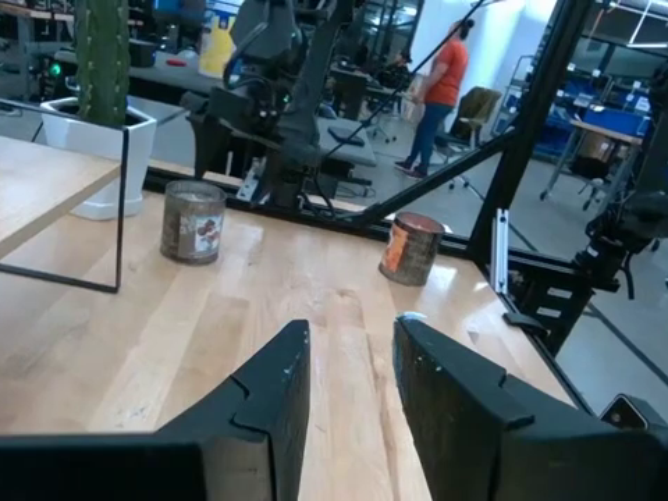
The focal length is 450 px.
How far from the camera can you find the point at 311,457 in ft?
1.147

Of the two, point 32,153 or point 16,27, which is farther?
point 16,27

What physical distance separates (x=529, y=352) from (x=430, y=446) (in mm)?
559

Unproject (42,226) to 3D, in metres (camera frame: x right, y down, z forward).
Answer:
(-0.197, -0.017, 0.292)

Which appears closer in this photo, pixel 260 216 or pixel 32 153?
pixel 32 153

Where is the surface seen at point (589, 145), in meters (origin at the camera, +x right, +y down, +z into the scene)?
(2.935, -1.210, 5.355)

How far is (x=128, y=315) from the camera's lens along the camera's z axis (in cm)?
44.6

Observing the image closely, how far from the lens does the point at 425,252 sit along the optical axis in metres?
0.658

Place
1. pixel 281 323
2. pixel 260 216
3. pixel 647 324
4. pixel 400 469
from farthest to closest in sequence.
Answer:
pixel 647 324
pixel 260 216
pixel 281 323
pixel 400 469

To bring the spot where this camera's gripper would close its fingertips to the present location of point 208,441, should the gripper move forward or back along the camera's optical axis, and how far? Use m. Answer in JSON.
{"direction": "back", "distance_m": 0.075}

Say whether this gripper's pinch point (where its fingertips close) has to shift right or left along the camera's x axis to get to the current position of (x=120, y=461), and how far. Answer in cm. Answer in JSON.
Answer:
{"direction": "left", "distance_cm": 2.0}

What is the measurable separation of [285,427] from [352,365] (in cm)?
40.9

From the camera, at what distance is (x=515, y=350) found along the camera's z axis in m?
0.584

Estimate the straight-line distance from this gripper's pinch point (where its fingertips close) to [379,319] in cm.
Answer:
46.4

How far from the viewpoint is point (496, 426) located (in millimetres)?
61

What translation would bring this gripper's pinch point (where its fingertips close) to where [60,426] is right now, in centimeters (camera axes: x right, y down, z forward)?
(-20.3, 10.8, 20.4)

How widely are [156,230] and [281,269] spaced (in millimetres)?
191

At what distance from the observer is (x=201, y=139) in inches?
22.16

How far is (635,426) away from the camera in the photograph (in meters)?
0.429

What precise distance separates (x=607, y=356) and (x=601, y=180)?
3582 millimetres

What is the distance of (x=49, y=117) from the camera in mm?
562

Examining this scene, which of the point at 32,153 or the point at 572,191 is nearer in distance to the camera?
the point at 32,153

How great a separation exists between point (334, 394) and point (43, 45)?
4458mm

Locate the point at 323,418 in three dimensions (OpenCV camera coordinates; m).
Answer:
(-0.010, 0.146, 0.391)

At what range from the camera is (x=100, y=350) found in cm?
39.3

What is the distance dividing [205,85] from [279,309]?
2.456ft

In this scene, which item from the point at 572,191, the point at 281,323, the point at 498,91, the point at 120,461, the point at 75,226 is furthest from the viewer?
the point at 572,191
